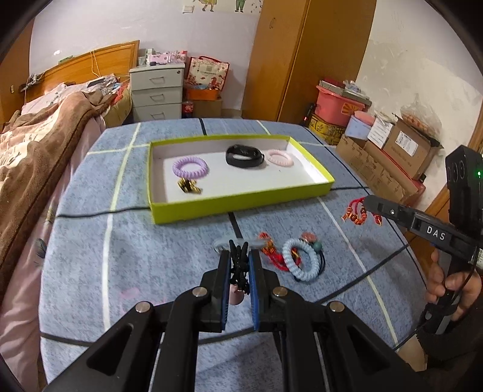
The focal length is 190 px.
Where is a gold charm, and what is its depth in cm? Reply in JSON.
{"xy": [187, 185], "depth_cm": 24.0}
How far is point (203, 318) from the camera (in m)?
0.063
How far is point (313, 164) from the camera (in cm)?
31.8
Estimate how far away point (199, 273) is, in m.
0.177
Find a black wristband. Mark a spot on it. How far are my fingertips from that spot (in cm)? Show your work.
Where the fingertips would meet: at (238, 256), depth ≈ 13.1 cm
Black wristband: at (252, 153), depth ≈ 32.4 cm
Forward = object depth - fingertip depth = 32.4 - 13.1 = 19.3 cm
Right of the fingertips ≈ 2.5 cm
Down from the fingertips ≈ -13.3 cm
Straight-line distance = √(forward² + right² + down²) = √(19.3² + 2.5² + (-13.3)²) = 23.6 cm
